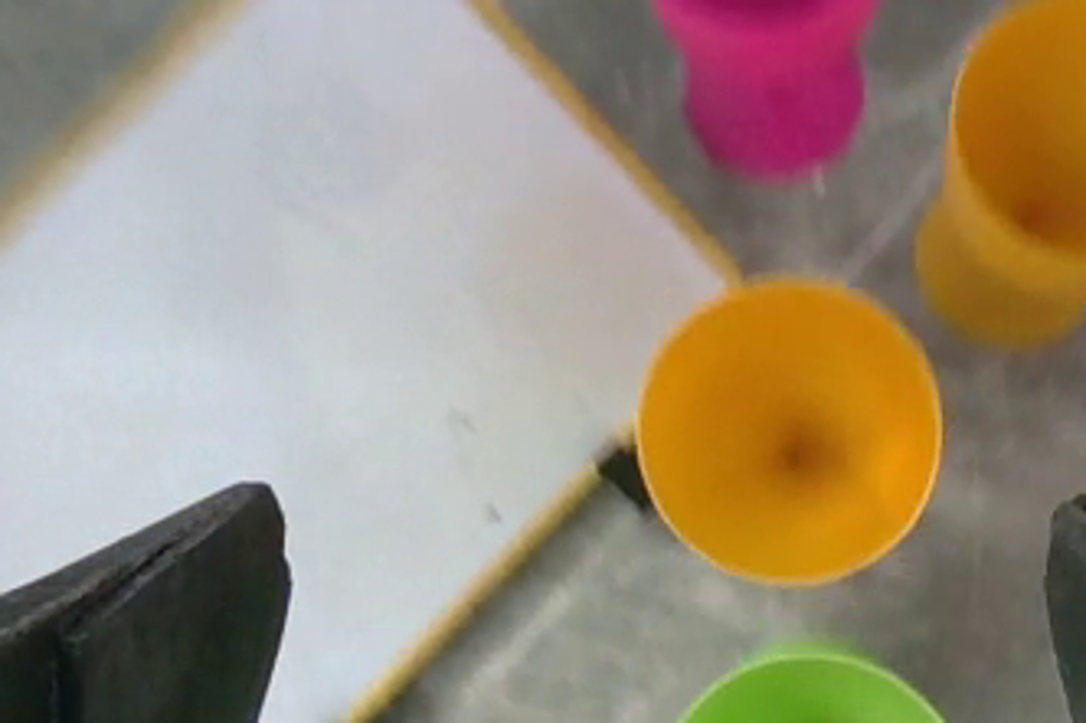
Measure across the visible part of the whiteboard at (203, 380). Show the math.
True size ~ 21.1 cm
Edges: (21, 193), (448, 631)
Size in pixels = sqrt((448 - 21)**2 + (631 - 193)**2) = 612 px
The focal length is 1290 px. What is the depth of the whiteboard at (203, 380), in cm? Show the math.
Depth = focal length * true size / size in pixels = 1290 * 21.1 / 612 = 44.5 cm
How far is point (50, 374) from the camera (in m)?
0.417
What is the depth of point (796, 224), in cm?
52.8
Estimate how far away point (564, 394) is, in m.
0.479
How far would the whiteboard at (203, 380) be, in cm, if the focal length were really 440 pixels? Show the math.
Depth = focal length * true size / size in pixels = 440 * 21.1 / 612 = 15.2 cm
